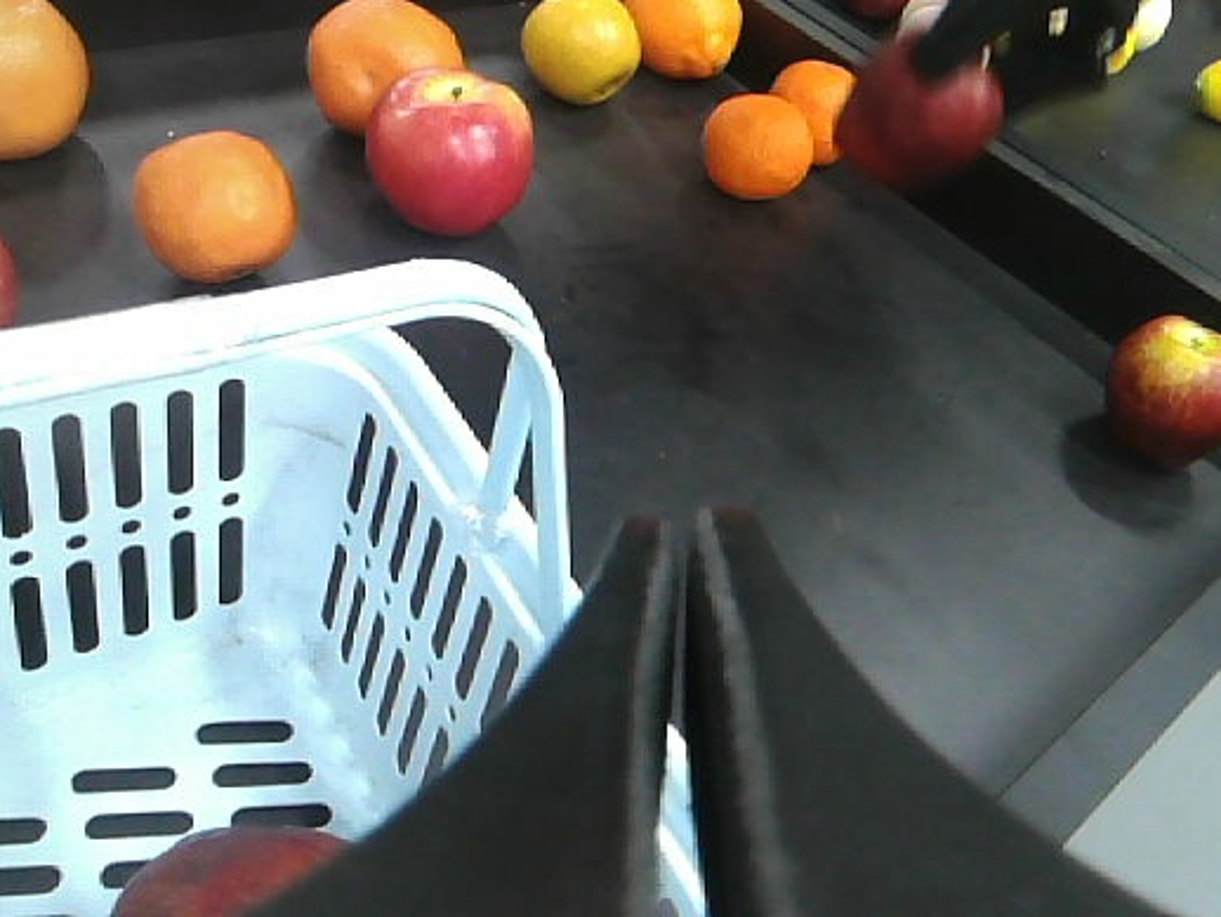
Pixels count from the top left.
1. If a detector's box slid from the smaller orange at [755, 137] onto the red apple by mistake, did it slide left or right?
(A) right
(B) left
B
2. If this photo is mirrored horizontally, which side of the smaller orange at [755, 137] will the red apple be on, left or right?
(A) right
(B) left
A
